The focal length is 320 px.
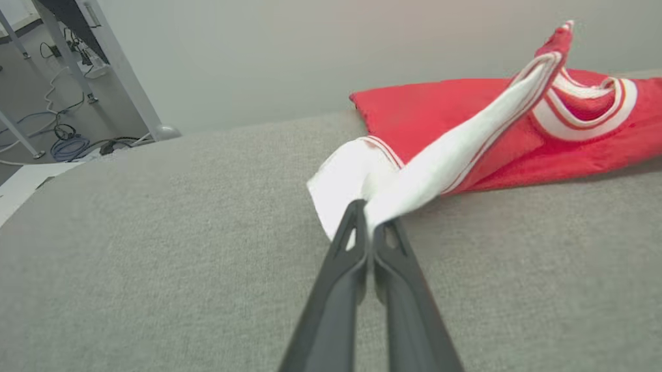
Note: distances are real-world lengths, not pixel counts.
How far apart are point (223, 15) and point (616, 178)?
52.7 centimetres

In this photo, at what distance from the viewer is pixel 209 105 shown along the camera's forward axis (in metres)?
0.590

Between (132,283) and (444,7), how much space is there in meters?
0.551

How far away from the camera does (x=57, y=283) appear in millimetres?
226

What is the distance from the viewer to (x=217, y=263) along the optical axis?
21.3 centimetres

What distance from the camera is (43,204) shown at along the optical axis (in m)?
0.309

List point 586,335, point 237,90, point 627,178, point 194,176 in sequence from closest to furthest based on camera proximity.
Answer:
point 586,335
point 627,178
point 194,176
point 237,90

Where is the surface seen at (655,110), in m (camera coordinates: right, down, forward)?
(0.259, -0.061, 0.227)

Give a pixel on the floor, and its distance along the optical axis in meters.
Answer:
[38, 94], 1.517 meters

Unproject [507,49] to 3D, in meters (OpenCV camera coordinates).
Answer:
(0.323, -0.250, 0.553)

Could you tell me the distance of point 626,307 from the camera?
153 mm

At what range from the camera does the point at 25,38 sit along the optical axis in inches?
87.74

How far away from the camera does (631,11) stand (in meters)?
0.515

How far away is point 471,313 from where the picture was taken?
0.164 meters

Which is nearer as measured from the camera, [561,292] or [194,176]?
[561,292]

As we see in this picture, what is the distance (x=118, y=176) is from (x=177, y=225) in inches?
4.60

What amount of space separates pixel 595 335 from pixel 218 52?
0.573m

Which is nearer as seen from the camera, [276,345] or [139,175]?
[276,345]

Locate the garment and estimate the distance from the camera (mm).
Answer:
(591, 141), 223 mm
